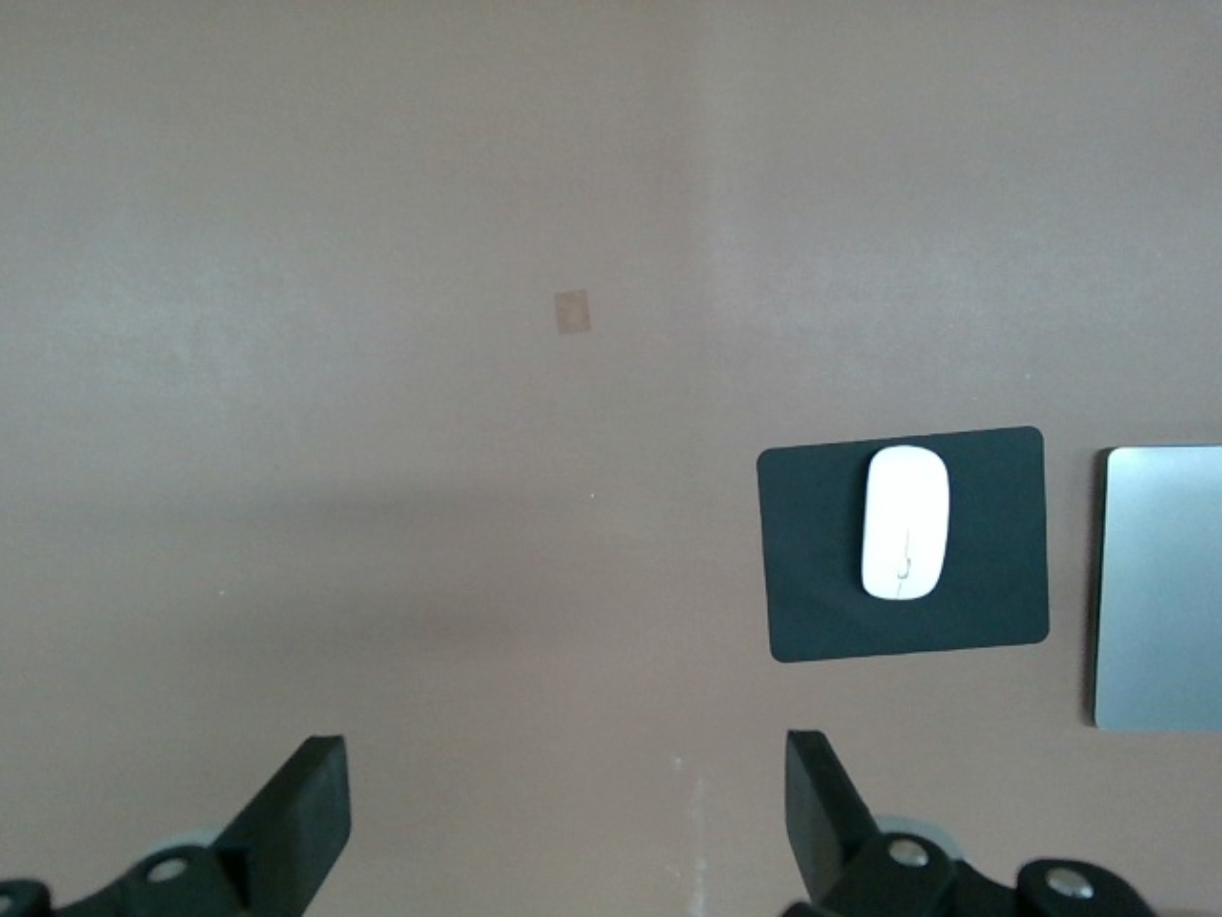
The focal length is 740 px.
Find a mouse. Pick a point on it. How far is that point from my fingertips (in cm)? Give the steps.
Where the fingertips would meet: pixel (570, 746), depth ~ 16.4 cm
Mouse: pixel (905, 533), depth ~ 52.9 cm
Ahead = object depth - fingertip depth = 52.9 - 16.4 = 36.5 cm
Right of the fingertips ~ 21.8 cm
Down from the fingertips ~ -1.4 cm
Straight-line distance = sqrt(ahead**2 + right**2 + down**2) = sqrt(36.5**2 + 21.8**2 + (-1.4)**2) = 42.5 cm
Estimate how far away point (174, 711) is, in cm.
58.3
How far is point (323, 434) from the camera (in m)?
0.555
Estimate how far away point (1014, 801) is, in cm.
56.2
